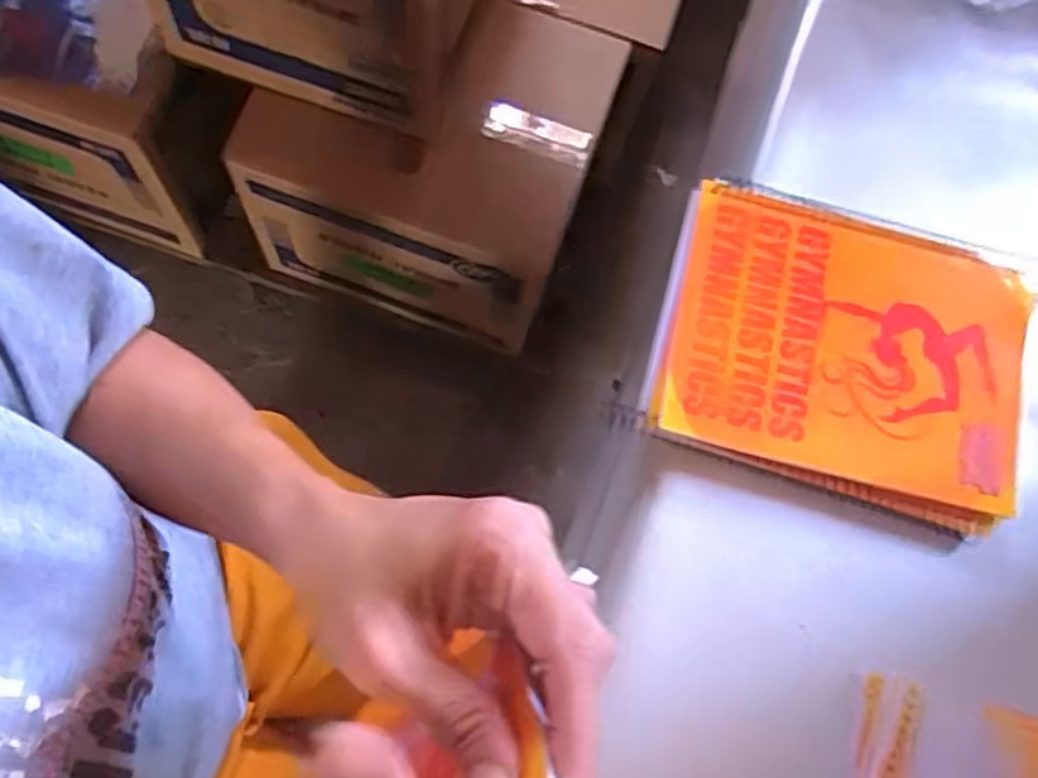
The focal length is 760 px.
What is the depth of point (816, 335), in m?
0.41
